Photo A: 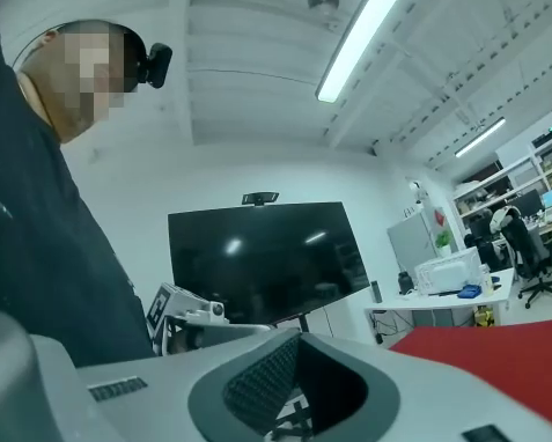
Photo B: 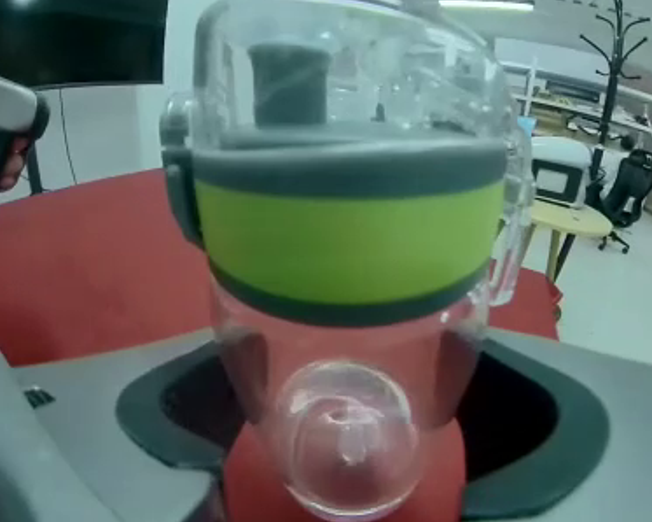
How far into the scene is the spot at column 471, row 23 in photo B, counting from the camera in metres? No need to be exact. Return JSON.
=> {"result_m": 2.8}
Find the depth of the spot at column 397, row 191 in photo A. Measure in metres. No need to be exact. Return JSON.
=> {"result_m": 2.2}
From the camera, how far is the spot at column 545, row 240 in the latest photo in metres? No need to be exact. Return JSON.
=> {"result_m": 2.0}
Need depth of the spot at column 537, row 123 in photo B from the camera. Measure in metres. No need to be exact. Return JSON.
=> {"result_m": 2.5}
